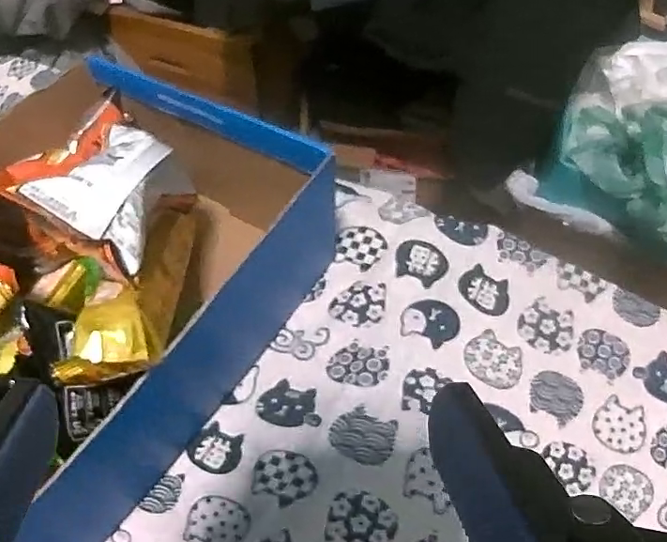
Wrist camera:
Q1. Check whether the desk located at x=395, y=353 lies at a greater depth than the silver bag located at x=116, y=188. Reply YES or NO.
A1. YES

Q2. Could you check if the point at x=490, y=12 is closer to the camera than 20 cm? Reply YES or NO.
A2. NO

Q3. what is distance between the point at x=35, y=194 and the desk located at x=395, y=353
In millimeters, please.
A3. about 234 mm

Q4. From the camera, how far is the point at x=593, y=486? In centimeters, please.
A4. about 33.1 cm

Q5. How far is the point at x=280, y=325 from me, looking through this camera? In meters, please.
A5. about 0.388 m

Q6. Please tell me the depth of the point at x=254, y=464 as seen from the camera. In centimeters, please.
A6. about 33.3 cm

